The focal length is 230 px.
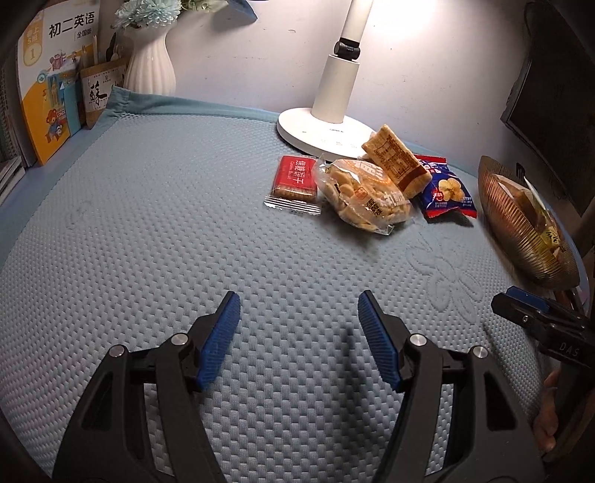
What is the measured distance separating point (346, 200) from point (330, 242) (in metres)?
0.03

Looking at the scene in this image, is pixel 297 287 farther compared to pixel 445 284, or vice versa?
pixel 445 284

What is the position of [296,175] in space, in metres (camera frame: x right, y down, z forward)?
(-0.001, -0.055, 0.196)

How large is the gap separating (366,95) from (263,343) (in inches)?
16.02

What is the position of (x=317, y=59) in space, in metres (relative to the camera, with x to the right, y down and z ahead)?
(0.033, -0.292, 0.291)

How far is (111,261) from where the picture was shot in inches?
4.75

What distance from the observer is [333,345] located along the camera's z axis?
12.0 cm

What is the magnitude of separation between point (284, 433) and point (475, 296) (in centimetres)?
19.7

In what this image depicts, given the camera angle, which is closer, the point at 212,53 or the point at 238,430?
the point at 238,430

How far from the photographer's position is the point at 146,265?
12.7 cm

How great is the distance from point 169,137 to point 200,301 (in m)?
0.21

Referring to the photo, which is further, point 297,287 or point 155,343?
point 297,287

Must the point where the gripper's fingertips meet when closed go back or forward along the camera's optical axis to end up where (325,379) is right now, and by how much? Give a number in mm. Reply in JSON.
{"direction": "back", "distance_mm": 24}

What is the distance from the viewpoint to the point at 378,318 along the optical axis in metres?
0.09

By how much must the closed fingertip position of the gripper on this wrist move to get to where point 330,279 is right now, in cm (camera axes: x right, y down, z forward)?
(2.2, -0.7, 1.9)

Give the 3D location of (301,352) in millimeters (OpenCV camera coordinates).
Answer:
(3, 63, 115)

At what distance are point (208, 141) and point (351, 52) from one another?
0.719 feet

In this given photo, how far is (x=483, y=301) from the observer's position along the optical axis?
0.16 meters

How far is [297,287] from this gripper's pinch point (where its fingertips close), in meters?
0.01

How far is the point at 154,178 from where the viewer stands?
180 millimetres

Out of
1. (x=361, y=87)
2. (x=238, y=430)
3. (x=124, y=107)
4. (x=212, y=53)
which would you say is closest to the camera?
(x=238, y=430)

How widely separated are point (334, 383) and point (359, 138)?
0.28 metres

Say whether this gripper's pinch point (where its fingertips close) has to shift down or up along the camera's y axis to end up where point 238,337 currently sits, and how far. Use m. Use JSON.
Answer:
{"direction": "down", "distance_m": 0.020}

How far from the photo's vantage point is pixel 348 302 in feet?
0.46

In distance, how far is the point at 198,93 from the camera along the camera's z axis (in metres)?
0.32

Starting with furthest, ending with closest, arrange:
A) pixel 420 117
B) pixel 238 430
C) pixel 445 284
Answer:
pixel 420 117 → pixel 445 284 → pixel 238 430

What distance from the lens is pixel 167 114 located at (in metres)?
0.27
